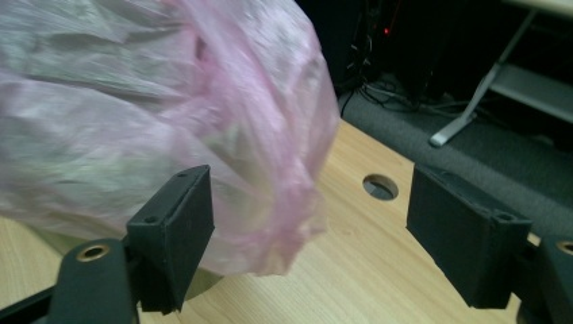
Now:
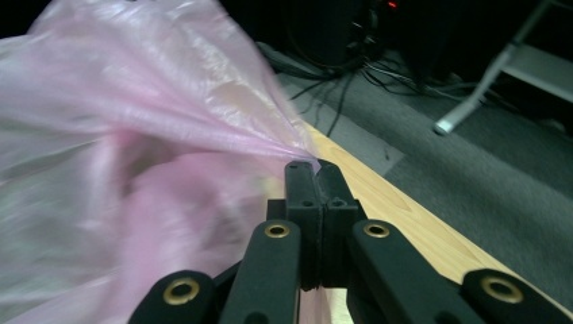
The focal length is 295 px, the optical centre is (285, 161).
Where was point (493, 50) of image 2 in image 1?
[481, 70]
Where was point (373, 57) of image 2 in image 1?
[370, 78]
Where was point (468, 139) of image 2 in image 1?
[462, 151]
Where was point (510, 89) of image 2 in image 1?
[500, 107]
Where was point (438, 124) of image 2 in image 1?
[433, 138]
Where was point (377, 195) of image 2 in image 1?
[373, 153]
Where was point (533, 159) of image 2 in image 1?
[525, 170]
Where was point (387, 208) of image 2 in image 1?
[382, 162]
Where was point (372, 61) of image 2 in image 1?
[369, 82]
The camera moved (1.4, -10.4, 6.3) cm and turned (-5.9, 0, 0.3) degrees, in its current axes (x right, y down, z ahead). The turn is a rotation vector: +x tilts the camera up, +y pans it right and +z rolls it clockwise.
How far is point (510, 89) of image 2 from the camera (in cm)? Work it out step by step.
Same point in image 1: (500, 107)
Lens distortion: small
With the camera's turn undone = (500, 107) rotated by (5.9, 0, -0.3) degrees = (505, 74)
Disparity in y = 74 - 89 = -15 px
Pixels from centre = 74 - 161 = -87 px
Depth = (focal length * move down - pixels from centre * move ahead) / disparity = (295 * (-10.4) - (-87) * 6.3) / (-15) = (-3068 - (-548.1)) / (-15) = -2519.9 / (-15) = 168.0 cm
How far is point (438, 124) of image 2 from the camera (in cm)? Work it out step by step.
Same point in image 1: (433, 138)
Lens distortion: small
With the camera's turn undone = (433, 138) rotated by (5.9, 0, -0.3) degrees = (435, 106)
Disparity in y = 106 - 124 = -18 px
Pixels from centre = 106 - 161 = -55 px
Depth = (focal length * move down - pixels from centre * move ahead) / disparity = (295 * (-10.4) - (-55) * 6.3) / (-18) = (-3068 - (-346.5)) / (-18) = -2721.5 / (-18) = 151.2 cm
